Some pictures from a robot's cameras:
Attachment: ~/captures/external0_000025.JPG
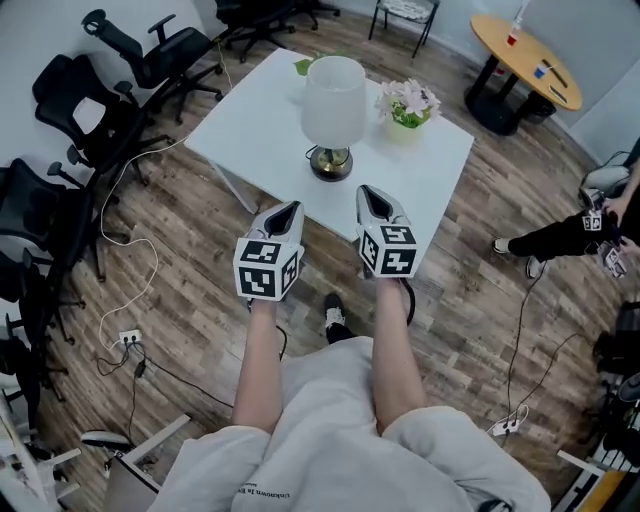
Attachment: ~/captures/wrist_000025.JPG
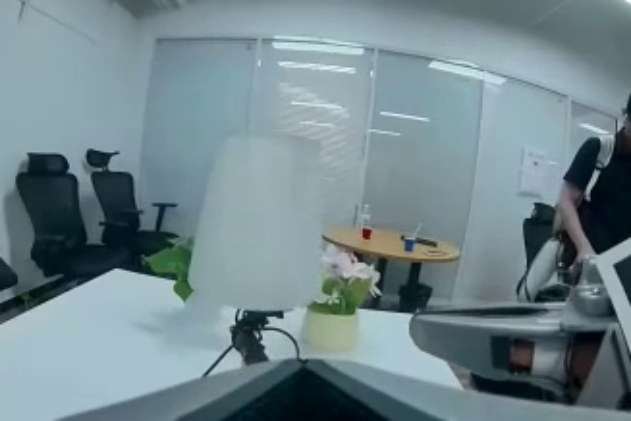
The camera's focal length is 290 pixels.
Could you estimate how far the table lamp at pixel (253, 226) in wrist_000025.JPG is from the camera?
10.4 inches
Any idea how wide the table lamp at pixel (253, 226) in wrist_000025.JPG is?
5.0 inches
